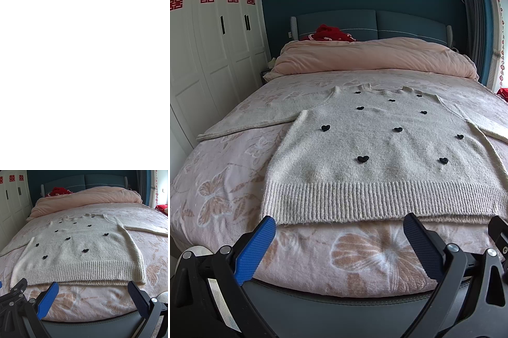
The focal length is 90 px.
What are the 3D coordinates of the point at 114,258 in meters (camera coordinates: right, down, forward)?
(0.098, 0.014, 0.259)

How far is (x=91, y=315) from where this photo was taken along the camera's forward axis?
0.170m

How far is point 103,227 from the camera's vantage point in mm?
431

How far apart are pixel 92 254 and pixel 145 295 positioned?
0.231m

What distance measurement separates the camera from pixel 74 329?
14.9 cm

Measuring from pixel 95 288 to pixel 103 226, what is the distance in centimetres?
33.9

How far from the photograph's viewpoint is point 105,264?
0.249m

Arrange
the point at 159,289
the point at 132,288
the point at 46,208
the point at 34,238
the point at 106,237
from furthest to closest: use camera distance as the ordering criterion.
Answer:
the point at 46,208
the point at 34,238
the point at 106,237
the point at 159,289
the point at 132,288

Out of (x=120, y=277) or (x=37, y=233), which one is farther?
(x=37, y=233)

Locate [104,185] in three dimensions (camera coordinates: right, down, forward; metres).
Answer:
(0.423, -1.610, 1.486)

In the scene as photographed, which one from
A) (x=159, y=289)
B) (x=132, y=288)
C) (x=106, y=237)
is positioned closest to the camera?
(x=132, y=288)

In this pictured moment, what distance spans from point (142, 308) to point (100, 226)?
0.436 meters

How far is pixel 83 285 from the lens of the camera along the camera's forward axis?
0.222 meters

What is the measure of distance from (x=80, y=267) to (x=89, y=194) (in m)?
1.137

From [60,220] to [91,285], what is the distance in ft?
1.969

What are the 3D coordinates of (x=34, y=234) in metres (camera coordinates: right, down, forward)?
(-0.368, -0.144, 0.541)

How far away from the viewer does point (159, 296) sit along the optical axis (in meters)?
0.147

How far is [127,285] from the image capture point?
194 millimetres

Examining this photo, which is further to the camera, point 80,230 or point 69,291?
point 80,230

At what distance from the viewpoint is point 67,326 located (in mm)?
157

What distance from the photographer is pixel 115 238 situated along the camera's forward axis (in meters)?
0.339

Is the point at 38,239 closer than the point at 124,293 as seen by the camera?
No

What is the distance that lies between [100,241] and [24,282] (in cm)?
29.6
